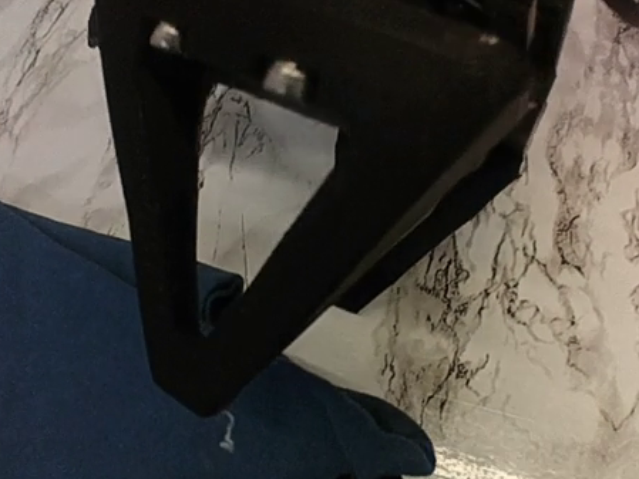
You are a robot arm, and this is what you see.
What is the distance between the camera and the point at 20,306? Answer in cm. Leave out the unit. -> 18.1
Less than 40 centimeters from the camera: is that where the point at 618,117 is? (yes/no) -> Yes.
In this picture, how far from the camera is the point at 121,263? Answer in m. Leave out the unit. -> 0.182
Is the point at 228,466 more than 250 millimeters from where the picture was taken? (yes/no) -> No.
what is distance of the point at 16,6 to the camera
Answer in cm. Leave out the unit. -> 28.8
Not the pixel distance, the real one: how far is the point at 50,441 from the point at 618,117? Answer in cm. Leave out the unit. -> 29.4
